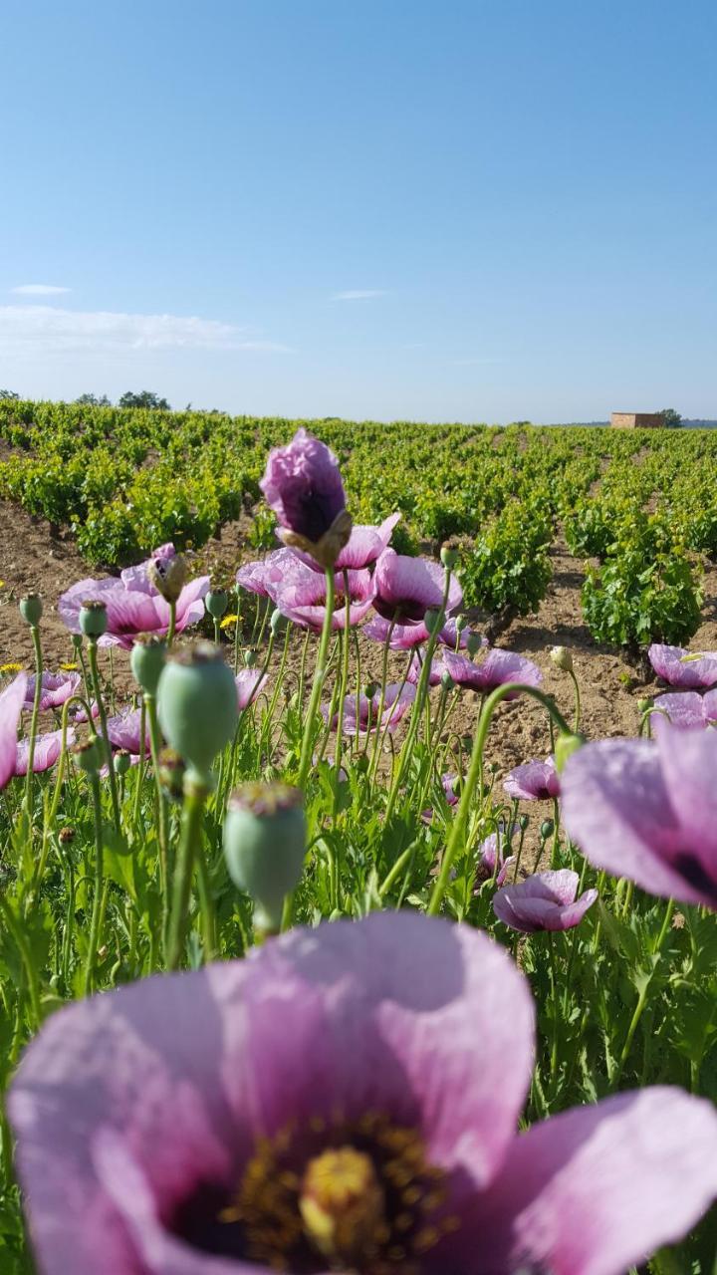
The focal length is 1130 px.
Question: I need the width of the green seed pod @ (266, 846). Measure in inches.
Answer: 0.8 inches

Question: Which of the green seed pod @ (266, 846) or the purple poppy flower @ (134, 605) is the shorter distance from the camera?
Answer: the green seed pod

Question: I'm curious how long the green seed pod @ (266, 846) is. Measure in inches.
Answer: 1.5 inches

